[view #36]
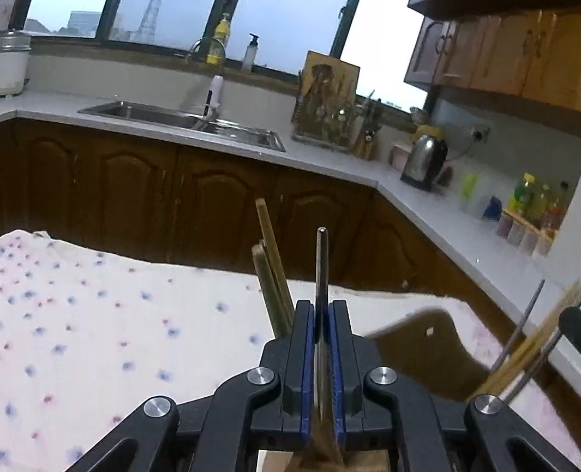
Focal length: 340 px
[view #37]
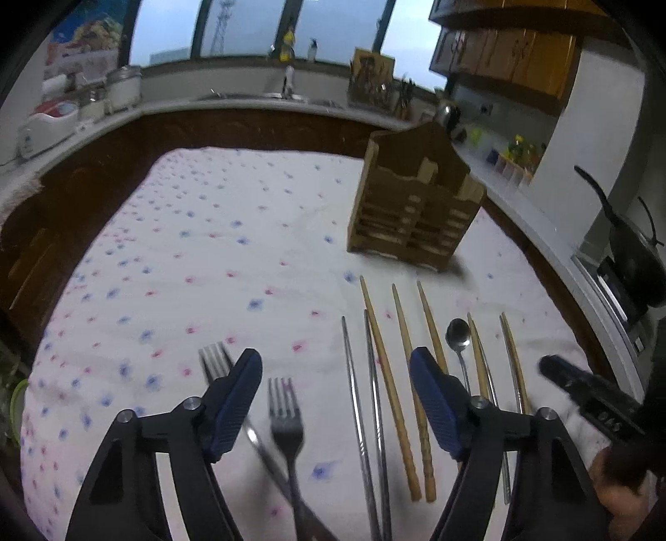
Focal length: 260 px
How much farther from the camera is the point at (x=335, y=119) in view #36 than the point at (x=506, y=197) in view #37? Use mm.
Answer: 794 millimeters
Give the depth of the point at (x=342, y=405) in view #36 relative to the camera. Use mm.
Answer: 70 millimeters
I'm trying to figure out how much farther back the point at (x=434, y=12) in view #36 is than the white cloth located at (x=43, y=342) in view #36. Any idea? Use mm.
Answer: 1081 millimeters
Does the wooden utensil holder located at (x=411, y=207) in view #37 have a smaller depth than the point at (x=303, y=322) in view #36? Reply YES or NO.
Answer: NO
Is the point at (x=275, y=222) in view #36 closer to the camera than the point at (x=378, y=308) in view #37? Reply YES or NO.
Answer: NO
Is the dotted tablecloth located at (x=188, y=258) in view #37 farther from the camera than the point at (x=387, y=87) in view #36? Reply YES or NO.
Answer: NO
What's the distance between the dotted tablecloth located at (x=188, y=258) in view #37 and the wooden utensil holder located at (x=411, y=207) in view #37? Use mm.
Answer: 263 millimeters
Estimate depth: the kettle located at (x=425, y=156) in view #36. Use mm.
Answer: 1220 millimeters
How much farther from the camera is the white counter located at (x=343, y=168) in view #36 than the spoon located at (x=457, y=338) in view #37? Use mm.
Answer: 937 millimeters
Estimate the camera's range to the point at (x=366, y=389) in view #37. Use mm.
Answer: 204 millimeters
